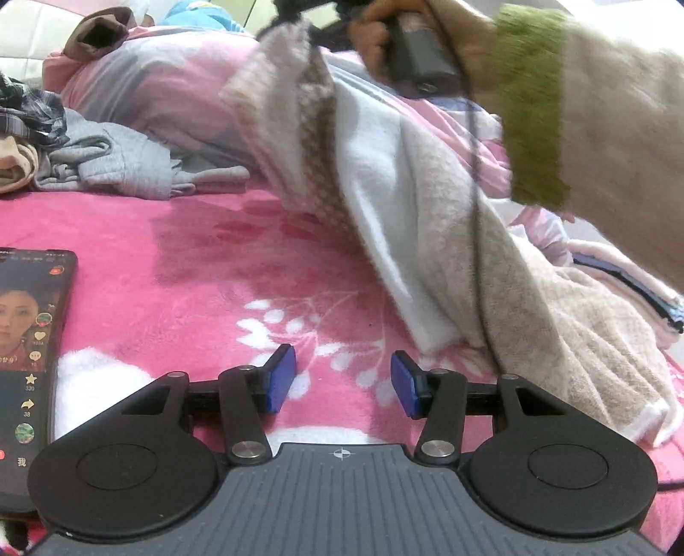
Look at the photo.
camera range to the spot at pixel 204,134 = 378 mm
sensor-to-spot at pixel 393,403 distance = 139 mm
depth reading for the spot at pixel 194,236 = 232 mm
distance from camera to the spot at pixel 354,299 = 213 mm
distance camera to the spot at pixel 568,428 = 58 mm
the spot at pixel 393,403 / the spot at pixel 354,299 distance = 88 mm
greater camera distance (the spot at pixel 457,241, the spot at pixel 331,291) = The spot at pixel 331,291
